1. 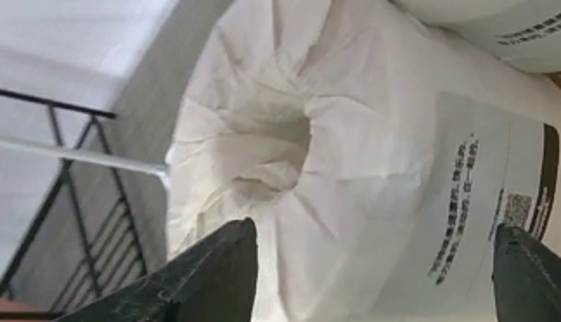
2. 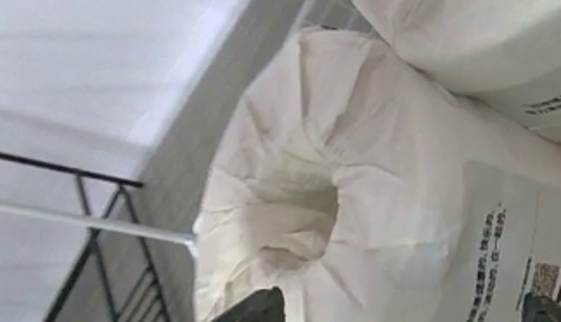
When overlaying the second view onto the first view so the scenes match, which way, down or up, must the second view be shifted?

up

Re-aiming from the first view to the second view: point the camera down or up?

up

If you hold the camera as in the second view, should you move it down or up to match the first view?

down

